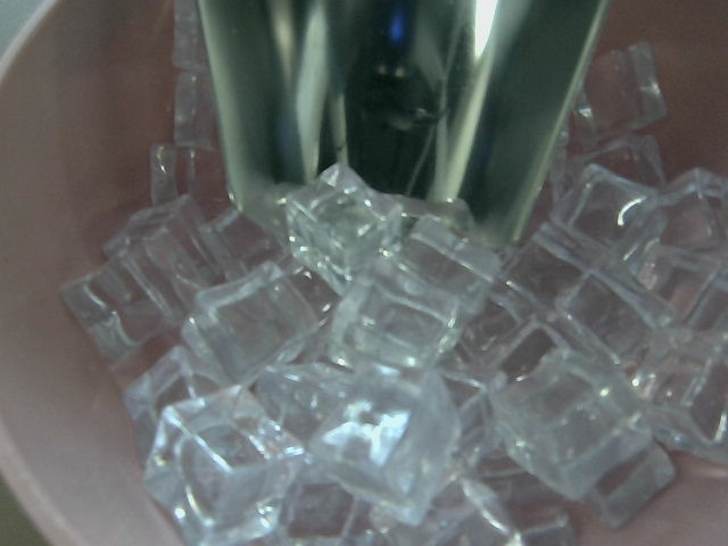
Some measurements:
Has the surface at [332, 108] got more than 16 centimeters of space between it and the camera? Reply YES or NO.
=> NO
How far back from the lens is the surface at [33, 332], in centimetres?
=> 11.6 centimeters
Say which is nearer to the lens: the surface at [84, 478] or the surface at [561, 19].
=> The surface at [561, 19]
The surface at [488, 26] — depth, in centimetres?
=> 8.7 centimeters
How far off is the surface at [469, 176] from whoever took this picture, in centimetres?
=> 10.4 centimeters
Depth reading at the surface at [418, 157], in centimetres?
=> 10.0 centimeters
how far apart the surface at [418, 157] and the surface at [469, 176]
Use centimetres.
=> 1.2 centimeters
